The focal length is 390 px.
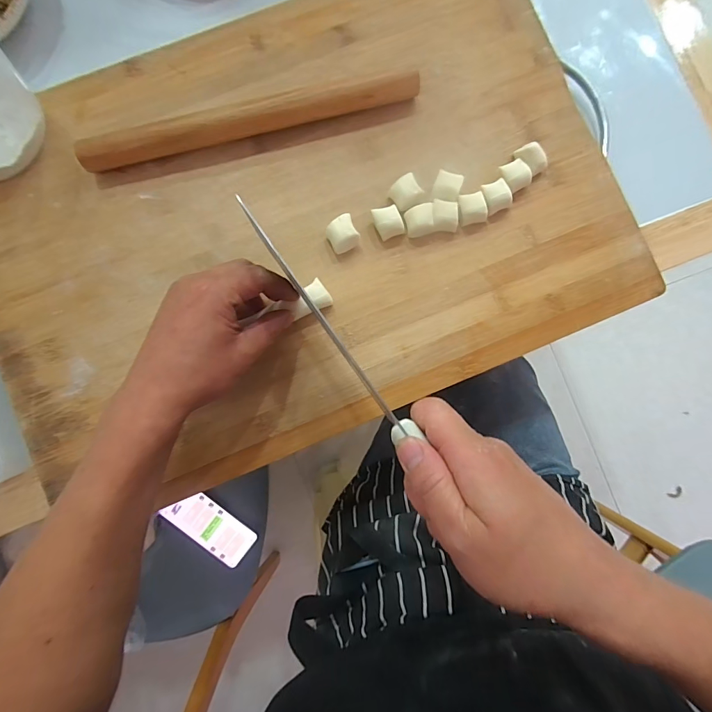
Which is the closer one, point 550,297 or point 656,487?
point 550,297

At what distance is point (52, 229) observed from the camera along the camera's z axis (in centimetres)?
35.2

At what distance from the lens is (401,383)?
349 millimetres

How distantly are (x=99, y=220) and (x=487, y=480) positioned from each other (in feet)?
1.254

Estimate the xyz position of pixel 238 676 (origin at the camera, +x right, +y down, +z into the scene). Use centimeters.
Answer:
(-30.2, 82.6, 101.3)

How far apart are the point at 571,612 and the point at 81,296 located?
16.46 inches

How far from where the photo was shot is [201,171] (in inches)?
14.25

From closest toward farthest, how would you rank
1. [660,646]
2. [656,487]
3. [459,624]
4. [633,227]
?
1. [660,646]
2. [459,624]
3. [633,227]
4. [656,487]

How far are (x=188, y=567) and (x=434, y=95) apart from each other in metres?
0.743

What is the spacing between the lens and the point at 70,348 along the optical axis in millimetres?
344

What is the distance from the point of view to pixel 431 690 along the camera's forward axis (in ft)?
0.910

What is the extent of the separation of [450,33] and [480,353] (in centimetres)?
30.4

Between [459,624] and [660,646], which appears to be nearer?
[660,646]

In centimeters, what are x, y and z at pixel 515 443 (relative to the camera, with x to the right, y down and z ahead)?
(18.7, 10.3, 46.1)

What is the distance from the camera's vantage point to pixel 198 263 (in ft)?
1.153

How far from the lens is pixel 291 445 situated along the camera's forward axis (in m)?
0.339

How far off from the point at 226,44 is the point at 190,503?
2.002 feet

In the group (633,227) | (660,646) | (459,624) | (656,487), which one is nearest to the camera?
(660,646)

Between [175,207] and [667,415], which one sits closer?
[175,207]

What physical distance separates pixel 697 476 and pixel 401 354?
4.062 feet

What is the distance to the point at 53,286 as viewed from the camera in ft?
1.147

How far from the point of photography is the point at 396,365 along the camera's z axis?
348 mm

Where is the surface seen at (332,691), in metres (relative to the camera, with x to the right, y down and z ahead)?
(-0.018, 0.251, 0.294)
